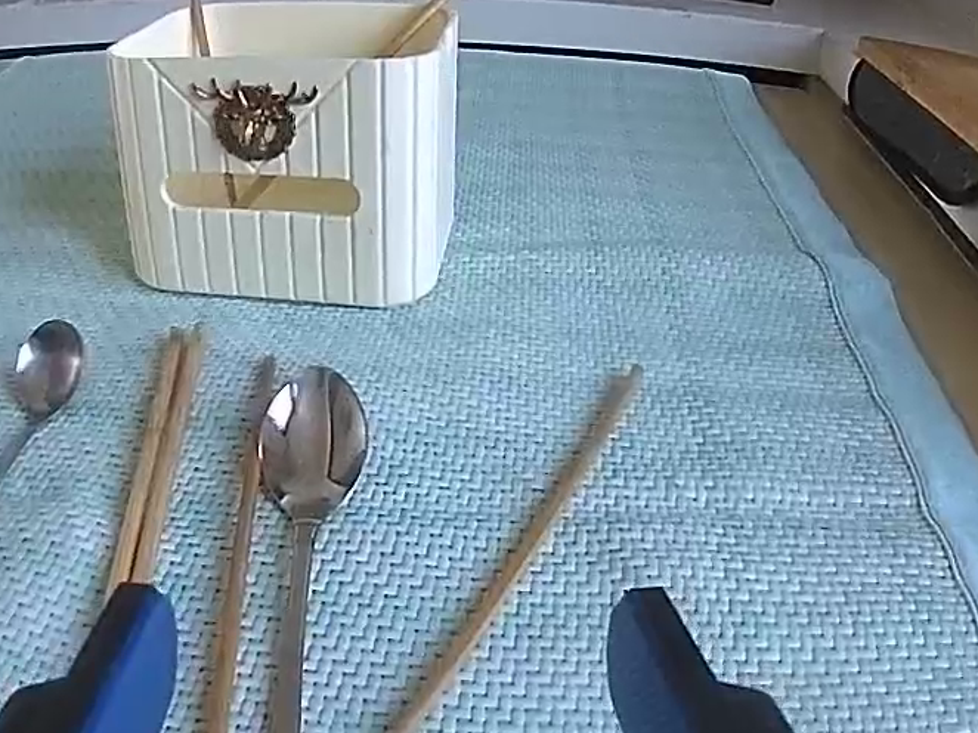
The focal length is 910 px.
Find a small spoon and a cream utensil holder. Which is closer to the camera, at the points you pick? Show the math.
Small spoon: pixel (315, 432), depth: about 33.3 cm
Cream utensil holder: pixel (282, 164), depth: about 40.8 cm
Compare the depths: 33.3 < 40.8
Closer to the camera: small spoon
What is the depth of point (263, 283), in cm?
44.5
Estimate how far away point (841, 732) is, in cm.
23.4
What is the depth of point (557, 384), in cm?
38.8
